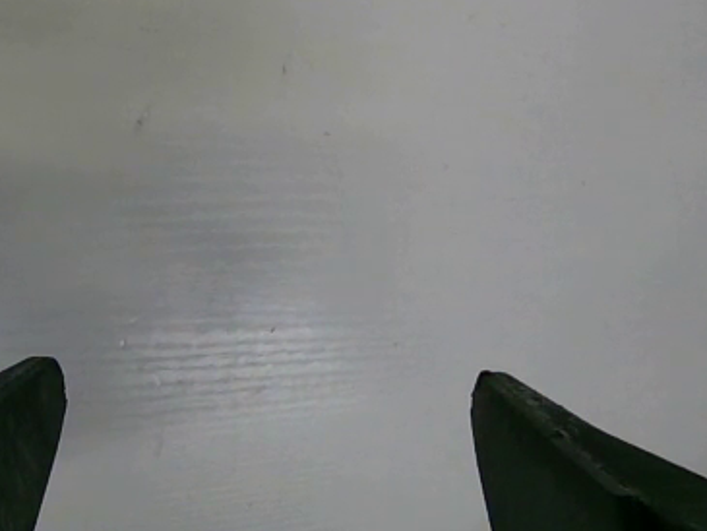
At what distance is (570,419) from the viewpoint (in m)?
0.116

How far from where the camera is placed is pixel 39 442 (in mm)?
133

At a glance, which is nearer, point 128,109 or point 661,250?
point 128,109

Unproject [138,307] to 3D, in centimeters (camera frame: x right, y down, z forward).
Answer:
(-6.8, 1.3, 23.7)

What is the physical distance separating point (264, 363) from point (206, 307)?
3.3cm

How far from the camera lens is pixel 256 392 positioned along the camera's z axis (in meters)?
0.272

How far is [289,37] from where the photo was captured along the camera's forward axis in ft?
0.790

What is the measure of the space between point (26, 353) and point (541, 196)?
212mm

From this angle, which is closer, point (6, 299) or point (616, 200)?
point (6, 299)

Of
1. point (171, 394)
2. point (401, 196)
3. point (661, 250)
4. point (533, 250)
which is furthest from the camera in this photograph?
point (661, 250)

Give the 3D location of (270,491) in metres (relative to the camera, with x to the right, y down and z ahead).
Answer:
(-0.032, 0.087, 0.288)

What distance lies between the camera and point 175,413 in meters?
0.255

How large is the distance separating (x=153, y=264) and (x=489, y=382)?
0.130m

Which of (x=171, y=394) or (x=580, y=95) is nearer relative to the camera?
(x=171, y=394)

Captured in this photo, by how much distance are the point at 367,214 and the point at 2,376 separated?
6.61 inches

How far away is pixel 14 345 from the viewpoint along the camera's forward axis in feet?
0.715

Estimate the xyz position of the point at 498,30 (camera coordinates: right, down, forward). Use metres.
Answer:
(0.053, -0.086, 0.287)

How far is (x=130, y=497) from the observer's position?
0.254 m

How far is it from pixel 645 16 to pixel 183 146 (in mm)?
210

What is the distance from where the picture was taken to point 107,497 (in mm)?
249

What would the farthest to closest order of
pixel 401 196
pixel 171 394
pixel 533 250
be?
pixel 533 250, pixel 401 196, pixel 171 394

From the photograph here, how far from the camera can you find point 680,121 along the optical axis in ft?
1.186

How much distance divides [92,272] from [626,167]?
0.240 m
